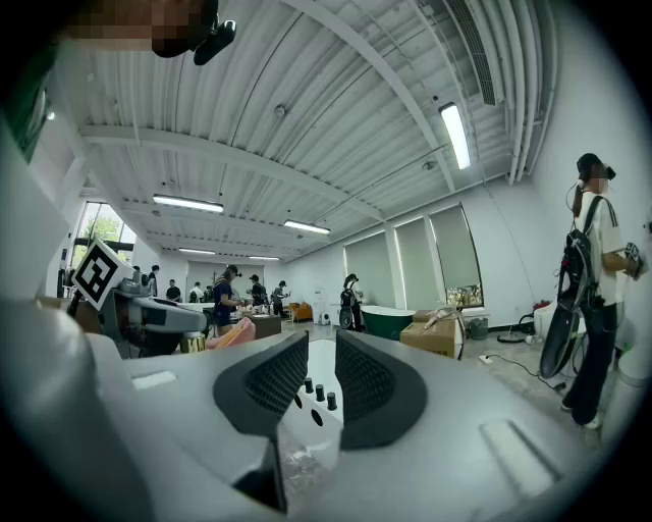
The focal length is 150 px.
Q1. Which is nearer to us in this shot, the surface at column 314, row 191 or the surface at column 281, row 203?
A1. The surface at column 314, row 191

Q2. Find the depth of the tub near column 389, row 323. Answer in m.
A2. 2.68 metres

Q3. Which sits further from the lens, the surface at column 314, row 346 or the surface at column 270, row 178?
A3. The surface at column 270, row 178

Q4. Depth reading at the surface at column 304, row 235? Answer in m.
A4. 4.24 metres

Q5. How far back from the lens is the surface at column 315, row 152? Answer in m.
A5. 1.85 metres

